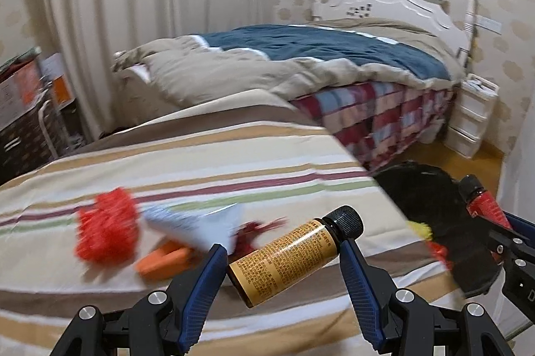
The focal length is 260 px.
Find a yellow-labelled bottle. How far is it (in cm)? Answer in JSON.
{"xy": [273, 267], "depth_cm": 10.7}
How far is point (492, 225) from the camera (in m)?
0.121
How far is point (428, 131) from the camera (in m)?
1.530
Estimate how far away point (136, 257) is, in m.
0.202
